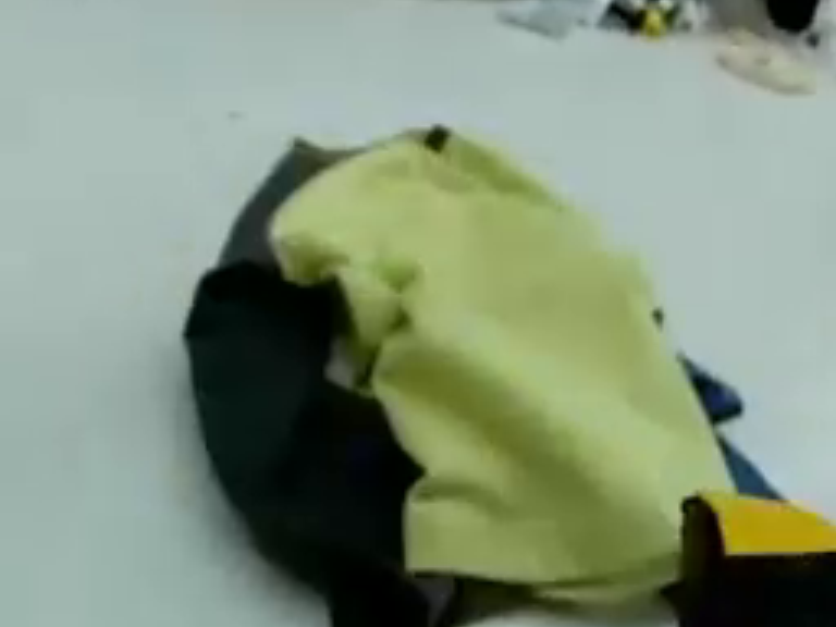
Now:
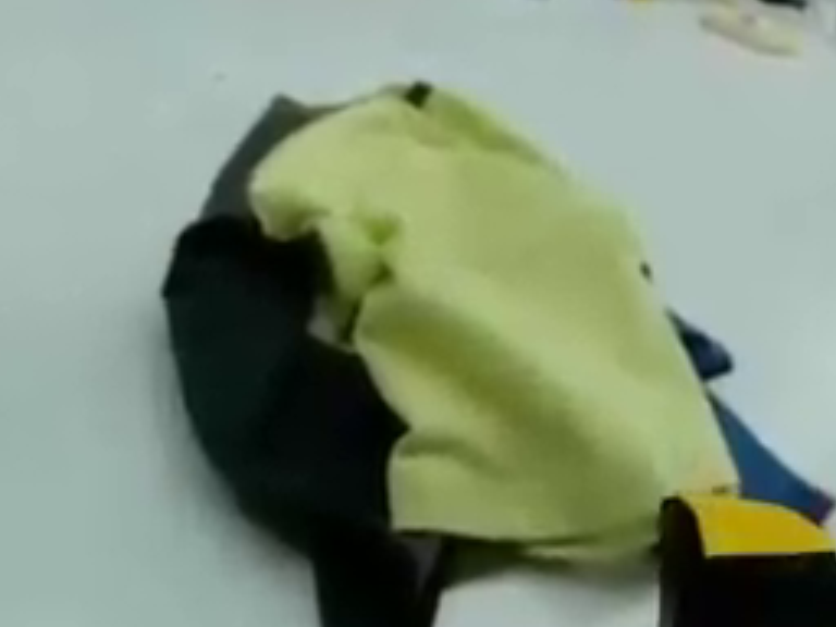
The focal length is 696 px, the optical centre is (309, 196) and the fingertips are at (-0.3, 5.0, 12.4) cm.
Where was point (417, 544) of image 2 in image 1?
[430, 584]
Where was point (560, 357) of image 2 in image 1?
[572, 400]
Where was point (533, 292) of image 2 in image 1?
[548, 336]
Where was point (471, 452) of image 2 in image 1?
[485, 494]
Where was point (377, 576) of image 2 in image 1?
[390, 613]
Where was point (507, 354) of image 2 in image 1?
[521, 398]
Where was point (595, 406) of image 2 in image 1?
[606, 449]
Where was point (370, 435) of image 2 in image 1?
[385, 478]
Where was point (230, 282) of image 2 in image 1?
[250, 326]
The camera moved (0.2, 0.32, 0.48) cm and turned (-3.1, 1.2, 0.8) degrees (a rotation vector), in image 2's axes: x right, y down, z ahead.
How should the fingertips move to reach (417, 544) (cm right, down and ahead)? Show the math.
In image 1: (430, 584)
Lens distortion: too large to triangulate
Estimated depth ~ 18.2 cm
Right of the camera ~ 3.1 cm
Down from the camera ~ 10.1 cm
Offset = (right, down, depth) - fingertips = (3.1, 10.1, 18.2) - (-0.3, 5.0, 12.4) = (3.4, 5.1, 5.8) cm
Between the fingers? no
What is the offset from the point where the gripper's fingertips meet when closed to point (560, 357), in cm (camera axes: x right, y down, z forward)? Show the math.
In image 1: (572, 400)
Lens distortion: too large to triangulate
Estimated depth ~ 22.4 cm
Right of the camera ~ 8.6 cm
Down from the camera ~ 5.5 cm
Offset = (right, down, depth) - fingertips = (8.6, 5.5, 22.4) - (-0.3, 5.0, 12.4) = (8.9, 0.5, 10.0) cm
Between the fingers? no
